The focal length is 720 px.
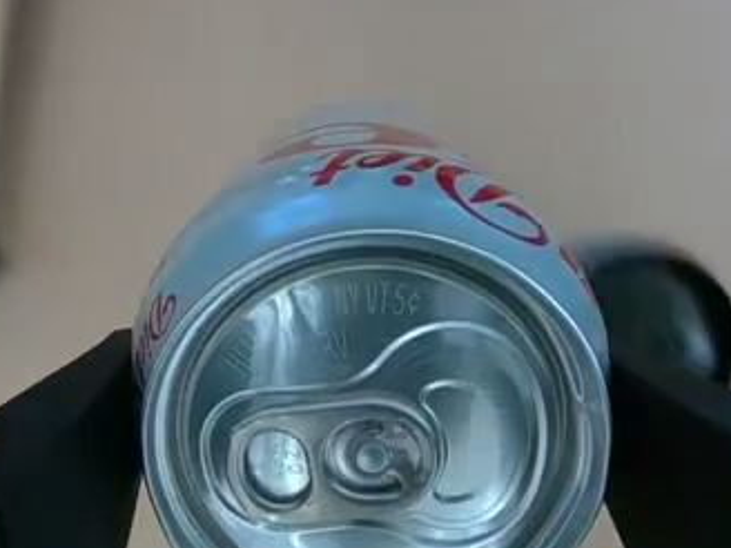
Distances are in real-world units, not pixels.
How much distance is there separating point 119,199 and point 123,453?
0.240 metres

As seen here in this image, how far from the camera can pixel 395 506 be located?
0.080 meters

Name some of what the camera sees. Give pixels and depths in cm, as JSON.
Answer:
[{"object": "silver diet coke can", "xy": [375, 428], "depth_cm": 7.8}]

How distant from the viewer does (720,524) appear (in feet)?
0.259

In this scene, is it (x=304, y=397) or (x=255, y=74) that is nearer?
(x=304, y=397)

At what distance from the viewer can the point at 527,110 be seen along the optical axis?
33.5 centimetres

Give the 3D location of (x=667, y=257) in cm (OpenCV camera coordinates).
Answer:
(13.7, -0.8, 34.4)

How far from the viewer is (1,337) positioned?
29.7 centimetres

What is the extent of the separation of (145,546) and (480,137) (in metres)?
0.232

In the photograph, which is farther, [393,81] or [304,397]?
[393,81]

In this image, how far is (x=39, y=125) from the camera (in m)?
0.302

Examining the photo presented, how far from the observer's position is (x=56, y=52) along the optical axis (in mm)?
303

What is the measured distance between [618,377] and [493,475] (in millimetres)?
26

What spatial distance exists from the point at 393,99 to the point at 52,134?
152 mm

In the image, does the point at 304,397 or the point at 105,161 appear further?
the point at 105,161

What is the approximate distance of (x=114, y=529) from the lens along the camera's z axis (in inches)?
3.39

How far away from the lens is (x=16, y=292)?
299 millimetres

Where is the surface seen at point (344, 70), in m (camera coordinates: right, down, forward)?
(-0.010, -0.092, 0.322)
